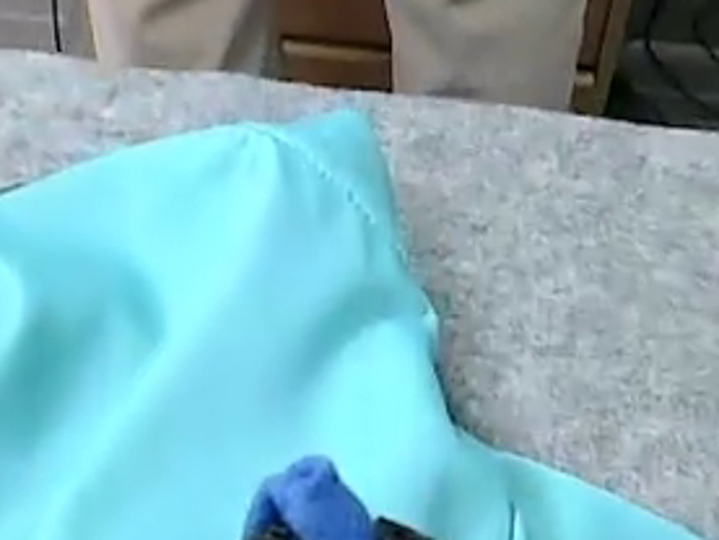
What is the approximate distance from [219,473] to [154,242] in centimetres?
7.7

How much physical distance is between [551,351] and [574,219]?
49 millimetres

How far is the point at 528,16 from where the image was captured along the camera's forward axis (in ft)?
2.257

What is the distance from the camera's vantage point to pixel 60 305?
1.049ft

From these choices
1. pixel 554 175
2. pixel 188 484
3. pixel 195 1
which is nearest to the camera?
pixel 188 484

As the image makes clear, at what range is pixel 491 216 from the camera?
347mm

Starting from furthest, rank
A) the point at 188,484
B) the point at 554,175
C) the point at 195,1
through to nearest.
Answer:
the point at 195,1, the point at 554,175, the point at 188,484

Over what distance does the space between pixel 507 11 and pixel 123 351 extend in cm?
43.3

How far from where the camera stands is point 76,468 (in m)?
0.292

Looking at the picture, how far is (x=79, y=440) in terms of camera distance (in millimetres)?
299

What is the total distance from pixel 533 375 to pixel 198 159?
0.118 m

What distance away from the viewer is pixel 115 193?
0.344 meters

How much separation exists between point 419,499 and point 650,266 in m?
0.103

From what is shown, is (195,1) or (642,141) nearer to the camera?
(642,141)

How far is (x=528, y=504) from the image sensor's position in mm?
271

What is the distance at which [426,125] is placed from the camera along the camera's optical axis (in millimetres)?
374

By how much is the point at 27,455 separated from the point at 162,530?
0.142ft

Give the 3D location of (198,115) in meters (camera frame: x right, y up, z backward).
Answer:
(-0.052, 0.050, -0.390)

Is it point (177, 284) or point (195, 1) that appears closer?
point (177, 284)

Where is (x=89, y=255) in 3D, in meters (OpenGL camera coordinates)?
(-0.075, 0.004, -0.331)

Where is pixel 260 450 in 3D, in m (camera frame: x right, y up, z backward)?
(-0.025, -0.045, -0.293)

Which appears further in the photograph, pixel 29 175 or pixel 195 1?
pixel 195 1

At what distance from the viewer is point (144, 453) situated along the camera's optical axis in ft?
0.961
